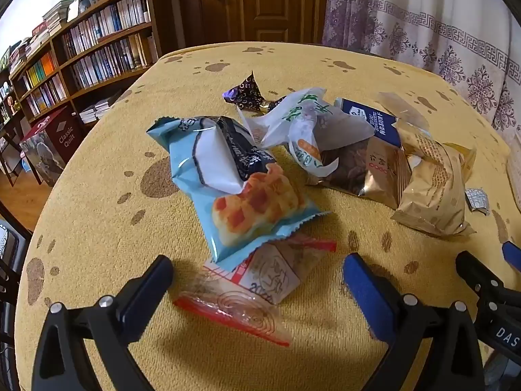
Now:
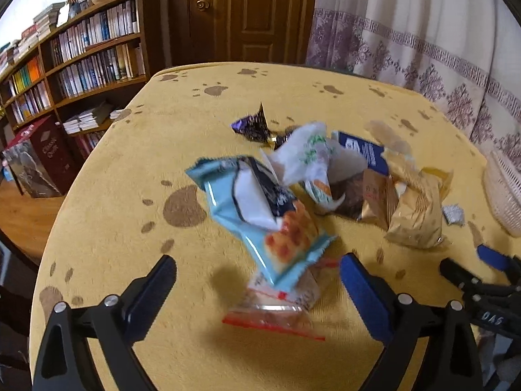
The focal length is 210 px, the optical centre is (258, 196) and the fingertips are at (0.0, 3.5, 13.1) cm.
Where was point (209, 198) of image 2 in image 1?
[172, 160]
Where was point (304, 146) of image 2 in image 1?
[292, 106]
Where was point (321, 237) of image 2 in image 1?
[305, 210]
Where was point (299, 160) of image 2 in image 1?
[282, 118]
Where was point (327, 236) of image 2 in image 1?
[315, 210]
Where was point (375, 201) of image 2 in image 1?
[382, 173]
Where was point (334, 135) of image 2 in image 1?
[336, 102]
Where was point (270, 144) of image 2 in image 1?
[263, 112]
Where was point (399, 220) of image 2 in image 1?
[411, 197]
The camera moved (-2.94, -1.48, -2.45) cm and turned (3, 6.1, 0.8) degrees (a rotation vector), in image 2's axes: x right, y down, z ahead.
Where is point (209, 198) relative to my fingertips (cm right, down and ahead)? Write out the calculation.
In image 1: (172, 160)
Lens distortion: too large to triangulate
Estimated depth ≈ 12.9 cm
Right of the camera = (x - centre x) · depth / focal length = (209 - 258) · 12.9 / 210 = -3.0 cm
Down from the camera = (y - centre y) · depth / focal length = (198 - 196) · 12.9 / 210 = 0.1 cm
Offset = (right, down, depth) - fingertips = (-3.0, 0.1, 12.9) - (0.0, 3.5, 13.1) = (-3.0, -3.4, -0.2) cm
If I closed now, would that point be between the fingertips? no
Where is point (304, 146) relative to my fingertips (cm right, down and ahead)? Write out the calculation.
In image 1: (292, 106)
Lens distortion: small
With the camera's turn undone = (292, 106) rotated by (-3, -6.1, -0.8) degrees = (268, 119)
Disparity in x = 268 - 304 = -36 px
Pixels from centre = 268 - 258 = 10 px
Depth = (focal length · move right - pixels from centre · move ahead) / disparity = (210 · (-2.94) - 10 · (-2.45)) / (-36) = (-617.4 - (-24.5)) / (-36) = -592.9 / (-36) = 16.5 cm
Right of the camera ≈ 3.8 cm
Down from the camera ≈ -4.1 cm
Offset = (right, down, depth) - fingertips = (3.8, -4.1, 16.5) - (0.0, 3.5, 13.1) = (3.8, -7.6, 3.4) cm
If I closed now, would that point be between the fingertips? no
